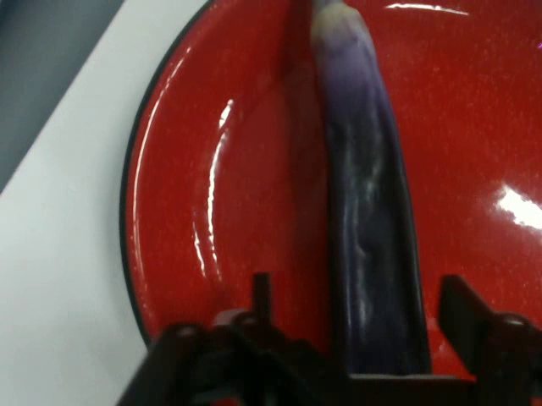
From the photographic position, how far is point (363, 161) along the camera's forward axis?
212mm

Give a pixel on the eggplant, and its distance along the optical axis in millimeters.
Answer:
(372, 254), 206 millimeters

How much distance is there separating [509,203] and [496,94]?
50 mm

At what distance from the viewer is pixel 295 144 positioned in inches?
9.37

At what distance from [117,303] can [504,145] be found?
0.625 ft

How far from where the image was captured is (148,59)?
0.823ft

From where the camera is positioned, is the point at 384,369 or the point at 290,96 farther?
the point at 290,96

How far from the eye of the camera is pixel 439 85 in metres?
0.238

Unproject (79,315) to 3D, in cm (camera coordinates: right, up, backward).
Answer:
(-8.9, -5.2, -23.8)

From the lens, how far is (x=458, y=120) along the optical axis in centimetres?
23.6

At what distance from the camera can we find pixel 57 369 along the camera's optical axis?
236 mm

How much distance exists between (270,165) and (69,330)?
0.120 meters

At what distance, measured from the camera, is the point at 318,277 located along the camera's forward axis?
0.754 feet

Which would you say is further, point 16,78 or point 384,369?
point 16,78

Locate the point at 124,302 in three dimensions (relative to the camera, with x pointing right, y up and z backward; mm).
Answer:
(-68, -46, -237)

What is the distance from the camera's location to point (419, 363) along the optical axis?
0.198 m

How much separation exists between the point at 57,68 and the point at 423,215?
188 millimetres
